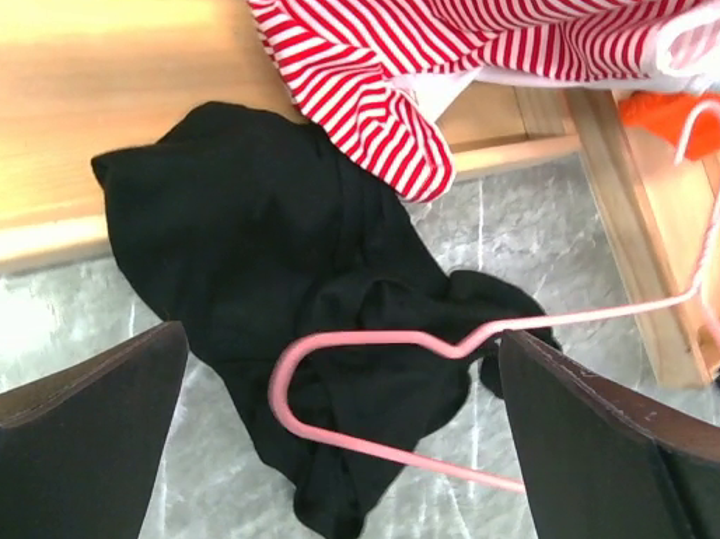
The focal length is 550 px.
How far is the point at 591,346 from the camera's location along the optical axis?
0.562 meters

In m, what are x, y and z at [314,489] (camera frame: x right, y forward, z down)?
(-0.031, 0.374, 0.151)

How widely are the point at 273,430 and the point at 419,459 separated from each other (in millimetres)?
124

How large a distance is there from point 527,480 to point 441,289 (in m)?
0.353

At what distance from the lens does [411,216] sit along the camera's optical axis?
1.575 feet

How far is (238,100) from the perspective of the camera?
41.4 centimetres

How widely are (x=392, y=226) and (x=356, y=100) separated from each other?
0.300ft

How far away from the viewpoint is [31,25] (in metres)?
0.356

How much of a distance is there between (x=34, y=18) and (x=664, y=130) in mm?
469

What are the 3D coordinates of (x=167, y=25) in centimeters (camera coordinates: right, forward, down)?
(-14.0, 39.7, -17.7)

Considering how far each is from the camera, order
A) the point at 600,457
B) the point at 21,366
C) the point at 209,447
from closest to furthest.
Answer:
the point at 600,457 → the point at 21,366 → the point at 209,447

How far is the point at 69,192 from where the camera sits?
0.352 metres

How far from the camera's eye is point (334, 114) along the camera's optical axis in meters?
0.358

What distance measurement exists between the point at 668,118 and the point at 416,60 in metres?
0.202

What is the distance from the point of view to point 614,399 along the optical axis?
9.2cm

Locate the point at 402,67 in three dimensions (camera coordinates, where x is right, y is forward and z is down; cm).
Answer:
(3.0, 38.5, -14.2)

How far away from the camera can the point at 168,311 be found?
351 mm

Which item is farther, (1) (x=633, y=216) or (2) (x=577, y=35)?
(1) (x=633, y=216)

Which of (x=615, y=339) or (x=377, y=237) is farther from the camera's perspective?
(x=615, y=339)

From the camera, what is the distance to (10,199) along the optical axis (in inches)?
13.23

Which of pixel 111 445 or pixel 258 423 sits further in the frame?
pixel 258 423

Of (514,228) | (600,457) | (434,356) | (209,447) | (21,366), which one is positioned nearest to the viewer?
(600,457)

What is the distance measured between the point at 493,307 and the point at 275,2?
0.284 metres
